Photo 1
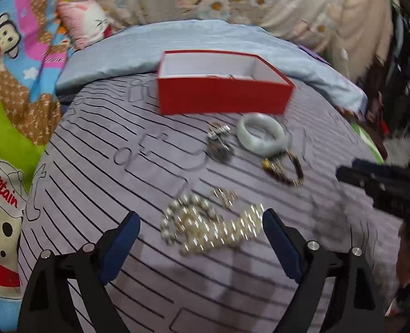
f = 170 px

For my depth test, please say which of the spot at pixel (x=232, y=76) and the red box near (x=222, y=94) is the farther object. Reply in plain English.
Between the red box near (x=222, y=94) and the spot at pixel (x=232, y=76), the one that lies farther from the camera is the spot at pixel (x=232, y=76).
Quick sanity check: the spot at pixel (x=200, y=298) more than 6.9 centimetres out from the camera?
Yes.
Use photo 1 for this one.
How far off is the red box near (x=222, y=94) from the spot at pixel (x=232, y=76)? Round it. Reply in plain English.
The direct distance between the spot at pixel (x=232, y=76) and the red box near (x=222, y=94) works out to 19 centimetres.
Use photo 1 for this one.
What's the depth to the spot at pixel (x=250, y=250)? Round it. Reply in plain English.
The camera sees the spot at pixel (x=250, y=250) at a depth of 15 centimetres.
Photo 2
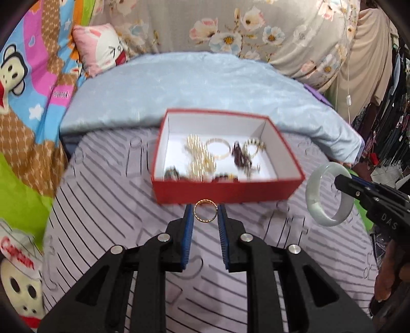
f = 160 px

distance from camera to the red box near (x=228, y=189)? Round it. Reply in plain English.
Seen from the camera, the red box near (x=228, y=189) lies at a depth of 21 centimetres.
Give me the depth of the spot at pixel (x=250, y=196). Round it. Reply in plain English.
The camera is separated from the spot at pixel (x=250, y=196) by 23 centimetres.
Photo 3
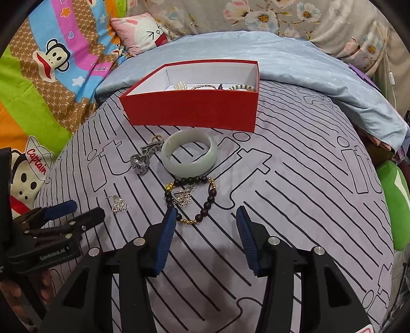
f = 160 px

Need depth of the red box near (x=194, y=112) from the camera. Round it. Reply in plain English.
The distance from the camera to the red box near (x=194, y=112) is 22 centimetres.
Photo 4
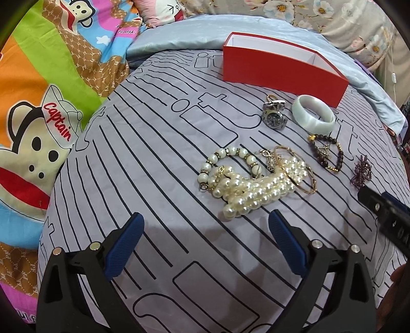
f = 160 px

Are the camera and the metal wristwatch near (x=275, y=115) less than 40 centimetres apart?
Yes.
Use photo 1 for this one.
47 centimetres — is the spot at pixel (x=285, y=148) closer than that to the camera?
Yes.
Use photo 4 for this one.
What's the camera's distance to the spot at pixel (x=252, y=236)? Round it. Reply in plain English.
The distance from the camera to the spot at pixel (x=252, y=236) is 12 centimetres.
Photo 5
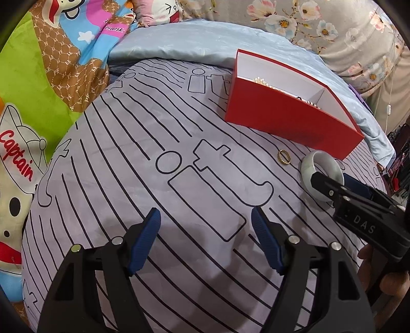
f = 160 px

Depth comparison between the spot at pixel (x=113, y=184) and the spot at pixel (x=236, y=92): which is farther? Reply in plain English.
Ranking the spot at pixel (x=113, y=184) and the spot at pixel (x=236, y=92) by depth, the farther comes out as the spot at pixel (x=236, y=92).
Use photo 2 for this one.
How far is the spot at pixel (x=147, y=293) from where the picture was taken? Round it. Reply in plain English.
Seen from the camera, the spot at pixel (x=147, y=293) lies at a depth of 4 centimetres.
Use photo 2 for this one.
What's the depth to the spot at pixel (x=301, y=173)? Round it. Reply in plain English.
The range from the camera to the spot at pixel (x=301, y=173) is 22 centimetres.
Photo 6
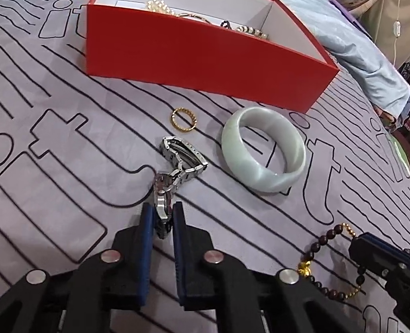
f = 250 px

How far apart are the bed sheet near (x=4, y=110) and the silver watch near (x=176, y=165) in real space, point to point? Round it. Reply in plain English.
The segment joining the bed sheet near (x=4, y=110) and the silver watch near (x=176, y=165) has a length of 14 centimetres.
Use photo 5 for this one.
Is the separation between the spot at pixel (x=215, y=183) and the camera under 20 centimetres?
Yes.
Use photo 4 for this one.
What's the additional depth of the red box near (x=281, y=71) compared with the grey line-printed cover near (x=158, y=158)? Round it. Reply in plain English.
The red box near (x=281, y=71) is more remote from the camera than the grey line-printed cover near (x=158, y=158) by 3 centimetres.
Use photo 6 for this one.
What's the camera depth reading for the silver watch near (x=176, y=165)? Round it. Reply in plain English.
The silver watch near (x=176, y=165) appears at a camera distance of 16 centimetres.
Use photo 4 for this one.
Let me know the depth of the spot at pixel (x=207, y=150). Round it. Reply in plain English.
The camera's distance to the spot at pixel (x=207, y=150) comes out to 16 centimetres.
